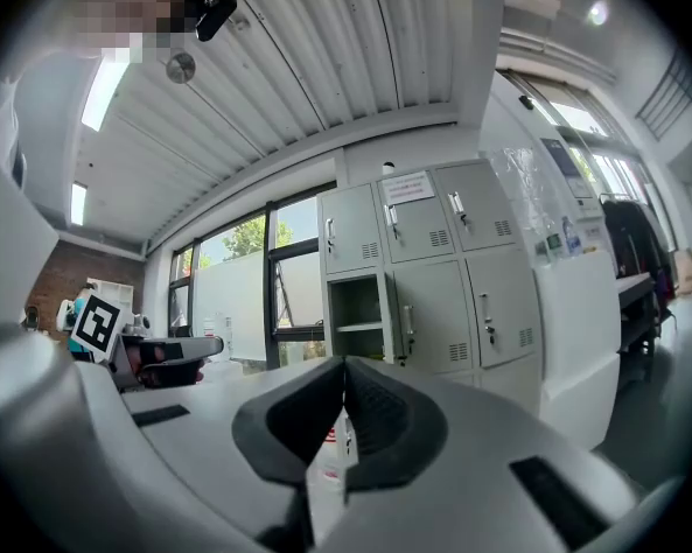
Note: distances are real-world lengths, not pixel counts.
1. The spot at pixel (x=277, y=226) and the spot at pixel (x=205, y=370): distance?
Approximately 1.60 m.
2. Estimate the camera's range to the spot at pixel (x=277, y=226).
It's 1.92 m away.
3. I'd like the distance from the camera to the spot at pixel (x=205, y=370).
That's 1.08 m.
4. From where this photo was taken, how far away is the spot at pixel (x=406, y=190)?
Approximately 0.73 m.
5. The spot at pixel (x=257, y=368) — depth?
1.75 m, roughly.
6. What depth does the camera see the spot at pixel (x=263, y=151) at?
Close to 1.49 m.
